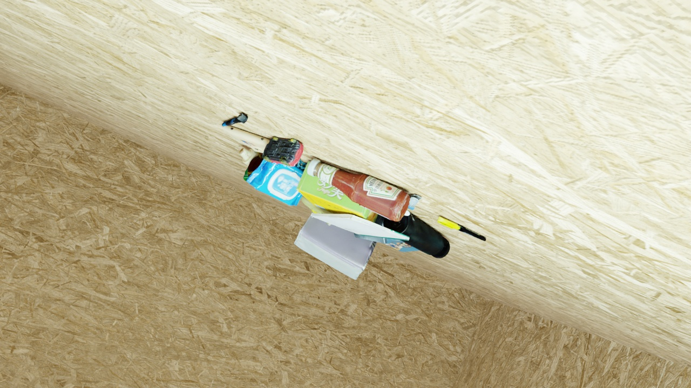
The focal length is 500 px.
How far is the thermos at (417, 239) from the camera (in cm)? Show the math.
Opposite edges: (384, 218), (441, 258)
Physical size parallel to the image plane ≈ 17.3 cm
Apparent size = √((441 − 384)² + (258 − 218)²) = 70 px
Depth = focal length × physical size / apparent size = 500 × 17.3 / 70 = 123.6 cm
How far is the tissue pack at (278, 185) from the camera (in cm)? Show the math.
Opposite edges: (251, 173), (301, 197)
Physical size parallel to the image plane ≈ 12.6 cm
Apparent size = √((301 − 251)² + (197 − 173)²) = 55 px
Depth = focal length × physical size / apparent size = 500 × 12.6 / 55 = 114.5 cm
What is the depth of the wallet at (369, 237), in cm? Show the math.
Opposite edges: (358, 237), (389, 238)
Physical size parallel to the image plane ≈ 8.0 cm
Apparent size = √((389 − 358)² + (238 − 237)²) = 31 px
Depth = focal length × physical size / apparent size = 500 × 8.0 / 31 = 129.0 cm
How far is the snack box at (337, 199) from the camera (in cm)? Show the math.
Opposite edges: (299, 181), (377, 215)
Physical size parallel to the image plane ≈ 18.8 cm
Apparent size = √((377 − 299)² + (215 − 181)²) = 85 px
Depth = focal length × physical size / apparent size = 500 × 18.8 / 85 = 110.6 cm
